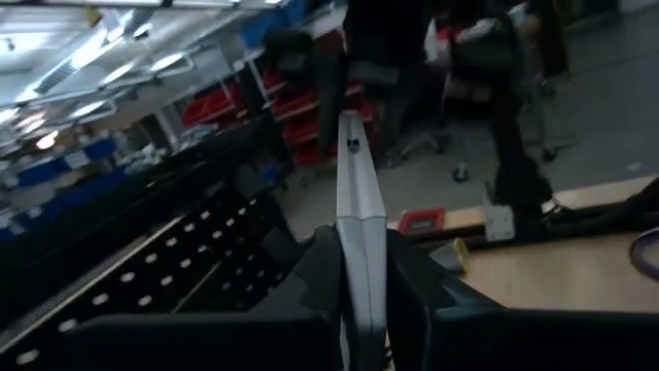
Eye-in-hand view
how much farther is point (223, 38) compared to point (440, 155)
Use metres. Depth-wise, point (223, 38) exceeds point (440, 155) by 1.14 m.
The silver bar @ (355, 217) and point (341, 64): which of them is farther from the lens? Out of the silver bar @ (355, 217) and point (341, 64), the one further from the camera is point (341, 64).
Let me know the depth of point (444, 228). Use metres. The estimated depth of point (444, 228) from the camera is 0.81 m.
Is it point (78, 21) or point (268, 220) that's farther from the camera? Between point (78, 21) and point (268, 220), the greater distance from the camera belongs to point (78, 21).
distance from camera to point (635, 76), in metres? Point (635, 76) appears at a camera distance of 3.15 m.
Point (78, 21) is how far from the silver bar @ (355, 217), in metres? The distance of the silver bar @ (355, 217) from point (78, 21) is about 5.78 m.
